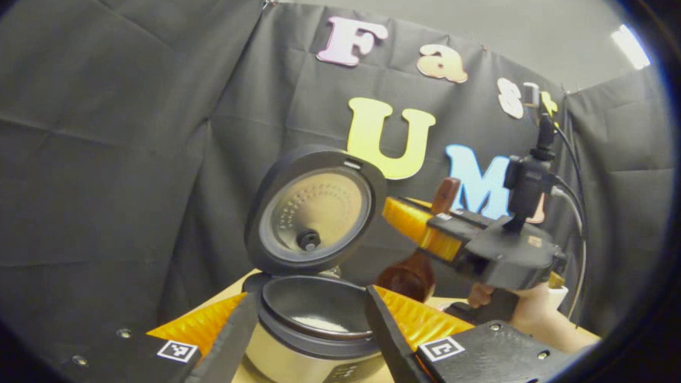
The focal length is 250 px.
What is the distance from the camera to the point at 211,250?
0.80 meters

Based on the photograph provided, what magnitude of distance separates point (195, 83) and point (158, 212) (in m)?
0.53

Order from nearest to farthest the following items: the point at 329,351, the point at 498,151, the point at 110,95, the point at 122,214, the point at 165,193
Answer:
the point at 329,351, the point at 110,95, the point at 122,214, the point at 165,193, the point at 498,151

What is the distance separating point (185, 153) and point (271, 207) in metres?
0.57

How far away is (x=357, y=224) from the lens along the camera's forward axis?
0.49 meters

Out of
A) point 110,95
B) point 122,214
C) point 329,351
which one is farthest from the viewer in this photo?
point 122,214

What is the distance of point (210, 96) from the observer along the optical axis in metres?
0.77

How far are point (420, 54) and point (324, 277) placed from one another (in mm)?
1138

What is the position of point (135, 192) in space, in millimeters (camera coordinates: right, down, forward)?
(-575, 17, 518)

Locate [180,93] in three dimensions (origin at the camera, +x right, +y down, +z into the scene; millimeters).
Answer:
(-522, -365, 619)

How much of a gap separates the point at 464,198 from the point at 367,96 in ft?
2.03

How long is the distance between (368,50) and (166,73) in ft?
2.83

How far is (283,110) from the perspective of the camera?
0.88m

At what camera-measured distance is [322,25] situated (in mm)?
952

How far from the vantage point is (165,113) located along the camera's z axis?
1.915ft

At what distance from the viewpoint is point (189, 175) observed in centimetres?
73.2

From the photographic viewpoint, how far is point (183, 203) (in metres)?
0.71

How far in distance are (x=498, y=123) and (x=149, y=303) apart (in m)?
1.60

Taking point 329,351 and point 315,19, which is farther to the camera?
point 315,19

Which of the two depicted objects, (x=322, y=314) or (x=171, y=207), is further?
(x=171, y=207)

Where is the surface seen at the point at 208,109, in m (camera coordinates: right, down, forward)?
(-0.491, -0.349, 0.776)

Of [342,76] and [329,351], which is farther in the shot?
[342,76]

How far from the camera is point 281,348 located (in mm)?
229
